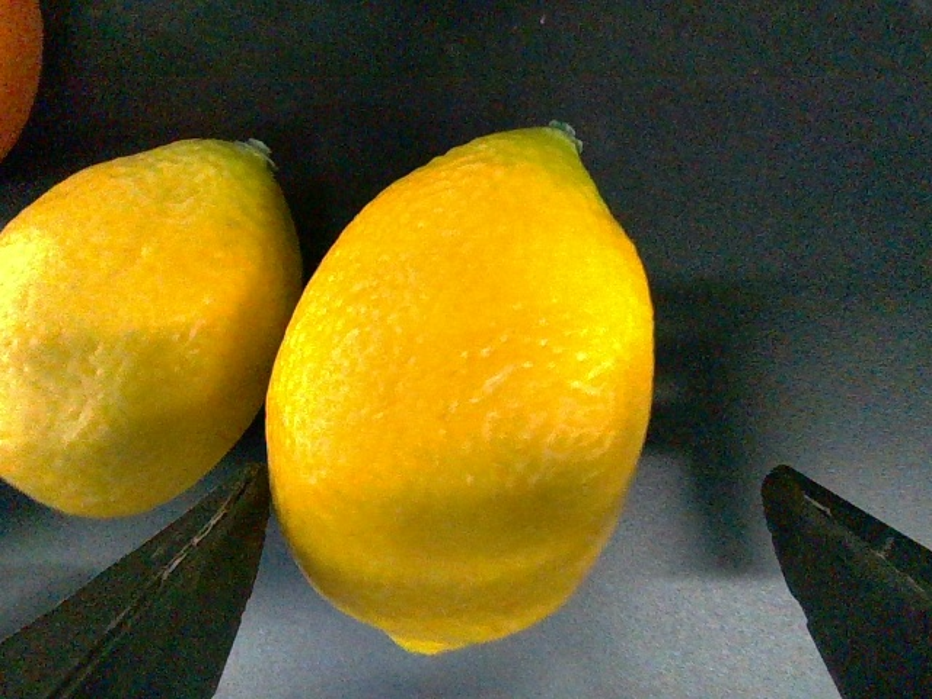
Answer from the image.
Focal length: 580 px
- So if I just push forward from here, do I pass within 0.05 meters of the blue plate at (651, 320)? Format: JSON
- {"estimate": null}
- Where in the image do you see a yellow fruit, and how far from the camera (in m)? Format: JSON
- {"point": [139, 322], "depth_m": 0.092}
